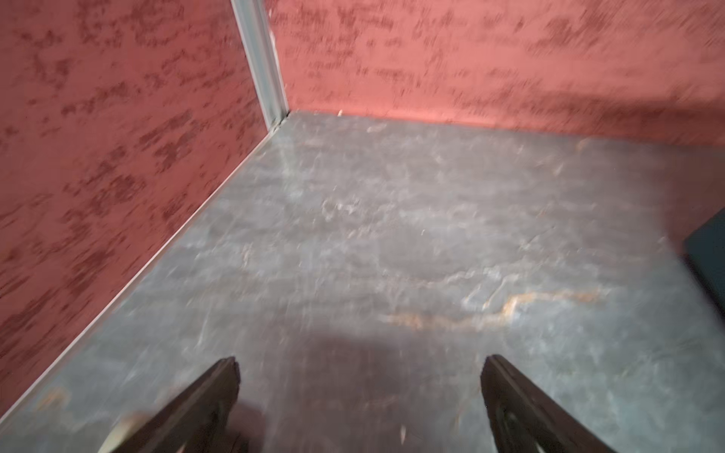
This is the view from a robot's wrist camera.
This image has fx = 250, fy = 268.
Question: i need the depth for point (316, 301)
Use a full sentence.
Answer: The range from the camera to point (316, 301) is 20.4 centimeters.

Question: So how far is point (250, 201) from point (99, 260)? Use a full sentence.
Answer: distance from point (250, 201) to point (99, 260) is roughly 14.9 centimeters

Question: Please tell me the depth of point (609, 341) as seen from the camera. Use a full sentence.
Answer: Point (609, 341) sits 17.7 centimeters from the camera.

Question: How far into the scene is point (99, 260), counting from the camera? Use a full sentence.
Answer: From the lens, point (99, 260) is about 24.8 centimeters away.

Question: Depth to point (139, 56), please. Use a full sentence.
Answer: Along the camera's viewing axis, point (139, 56) is 25.5 centimeters out.

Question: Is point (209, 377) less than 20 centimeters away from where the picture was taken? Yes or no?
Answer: Yes

